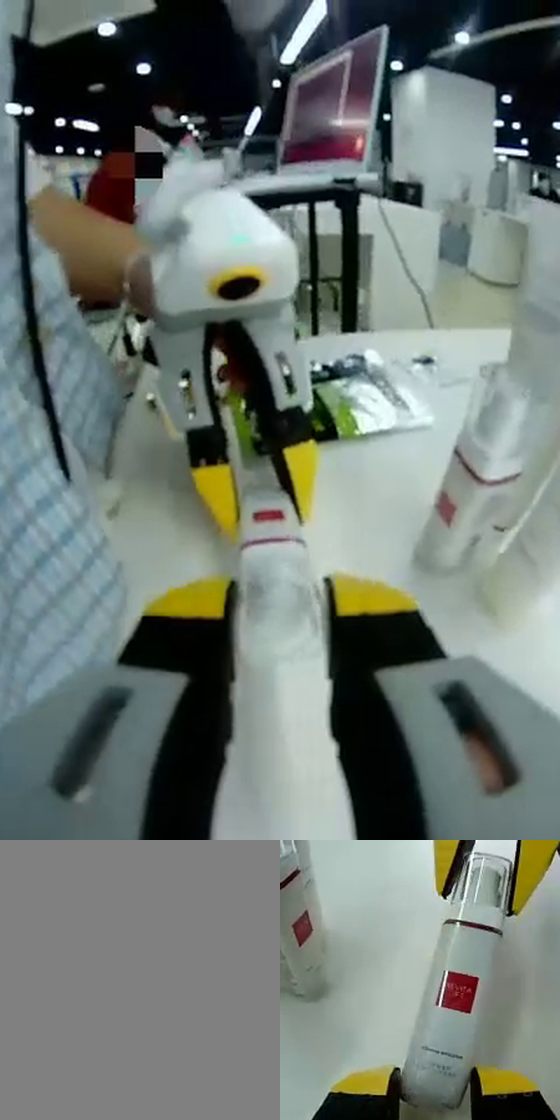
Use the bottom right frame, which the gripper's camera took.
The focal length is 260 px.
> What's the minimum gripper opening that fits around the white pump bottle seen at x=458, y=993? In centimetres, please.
2.6 centimetres
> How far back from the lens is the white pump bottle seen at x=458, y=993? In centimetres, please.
10.2 centimetres
